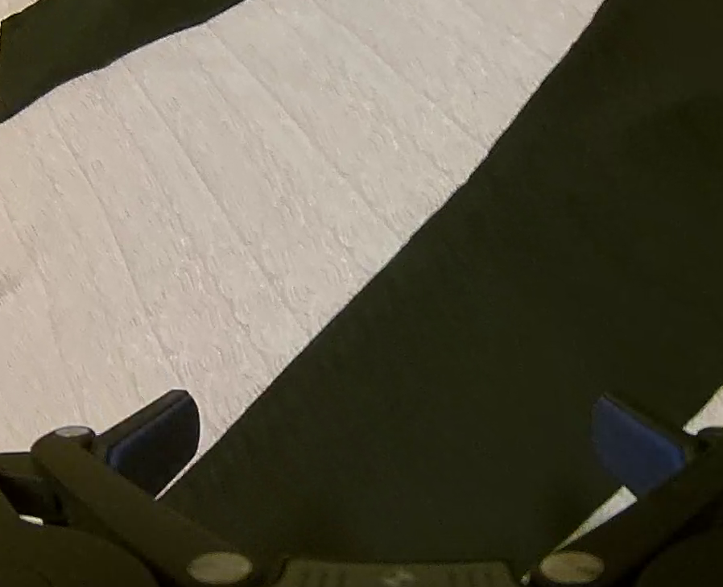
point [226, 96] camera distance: 15.4 inches.
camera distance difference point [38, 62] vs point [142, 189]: 2.6 inches.
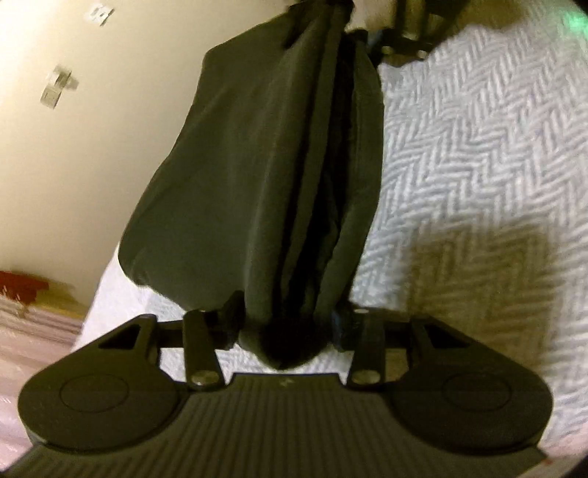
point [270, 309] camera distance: 4.8 inches.
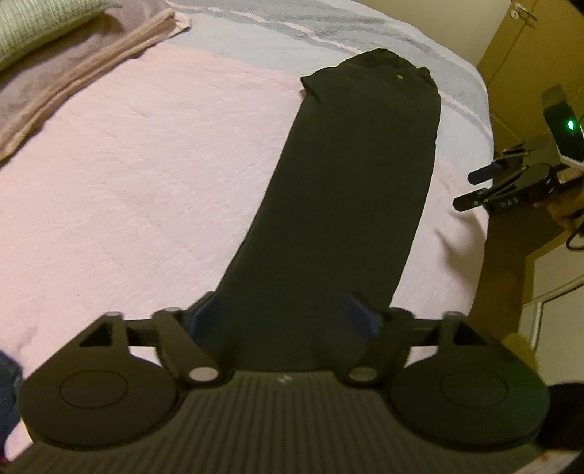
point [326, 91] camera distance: 16.5 inches.
